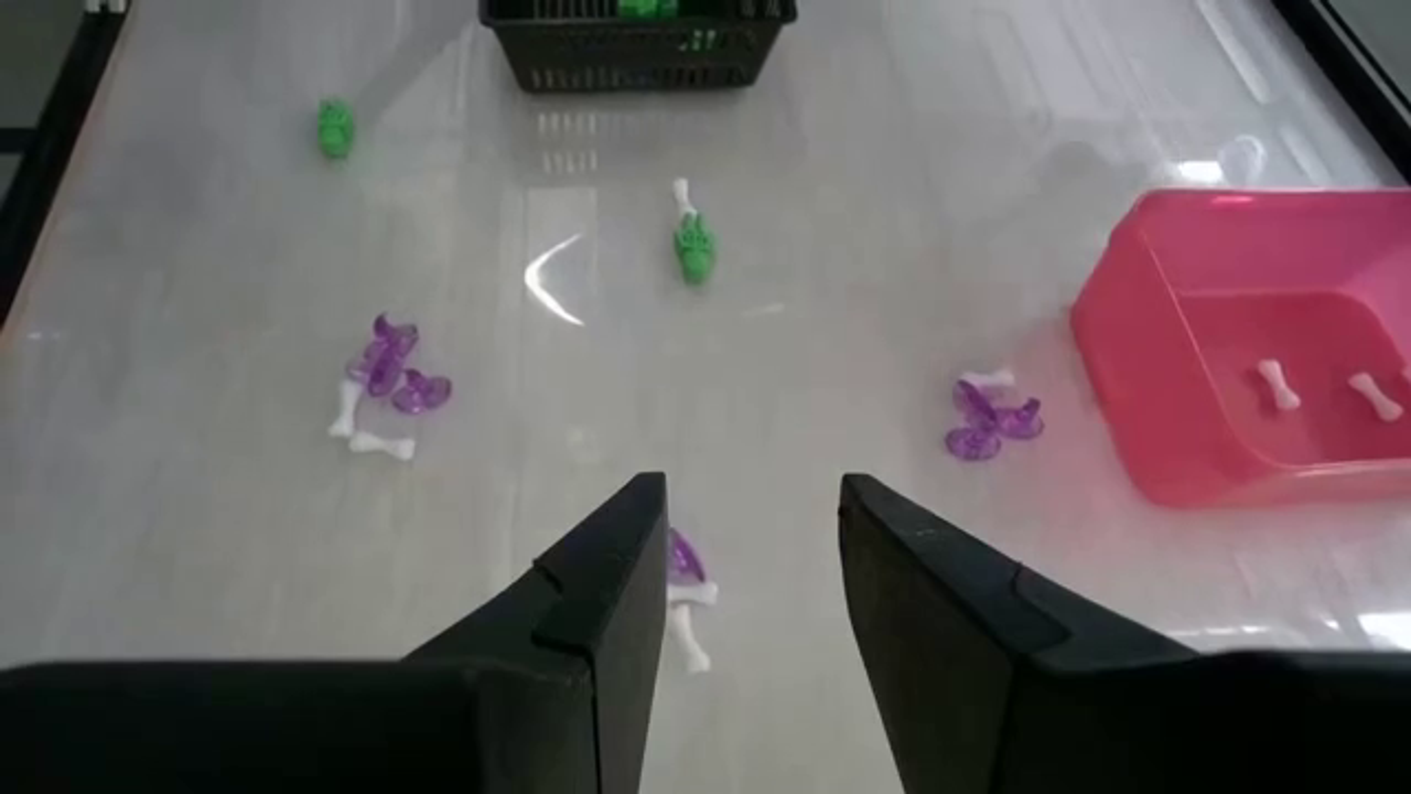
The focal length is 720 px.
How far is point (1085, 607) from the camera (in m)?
0.068
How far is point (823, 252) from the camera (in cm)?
35.5
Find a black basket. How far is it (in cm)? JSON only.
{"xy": [640, 58], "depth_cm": 37.2}
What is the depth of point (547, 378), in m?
0.310
